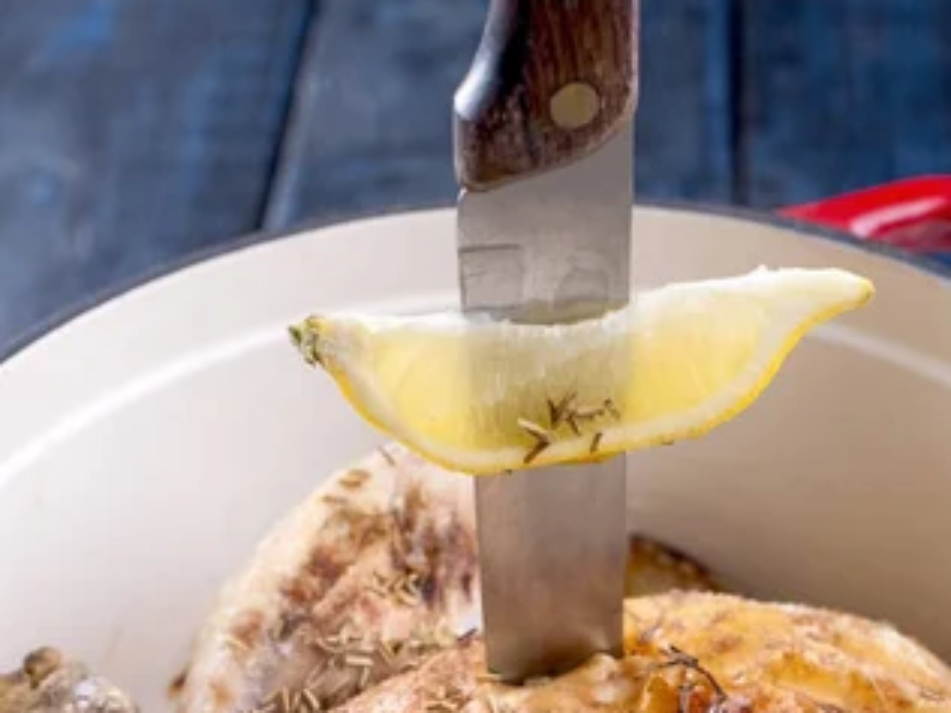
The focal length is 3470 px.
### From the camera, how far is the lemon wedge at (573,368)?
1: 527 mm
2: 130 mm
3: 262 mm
1

